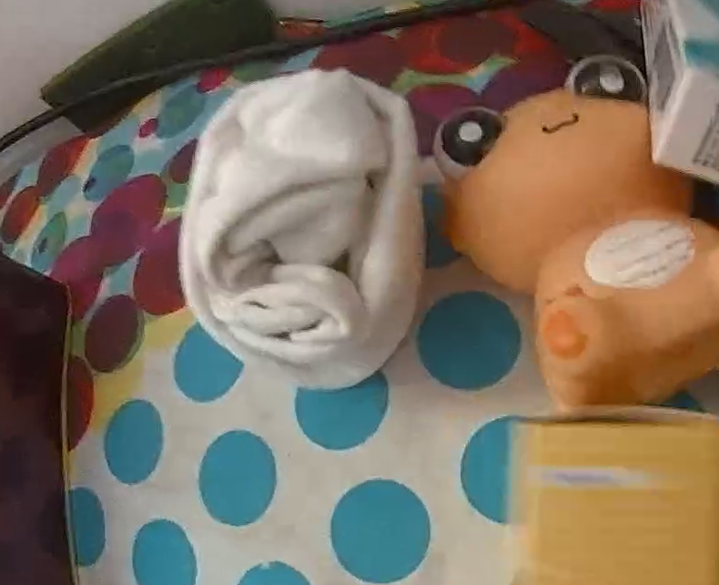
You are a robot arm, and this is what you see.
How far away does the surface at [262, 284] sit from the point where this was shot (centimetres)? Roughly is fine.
10
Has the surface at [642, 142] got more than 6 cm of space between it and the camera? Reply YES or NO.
YES
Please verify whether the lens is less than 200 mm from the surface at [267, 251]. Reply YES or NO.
YES
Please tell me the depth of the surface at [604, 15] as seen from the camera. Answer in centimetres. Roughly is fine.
15
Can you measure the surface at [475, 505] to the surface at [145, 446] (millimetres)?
97
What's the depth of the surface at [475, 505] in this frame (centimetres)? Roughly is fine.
12
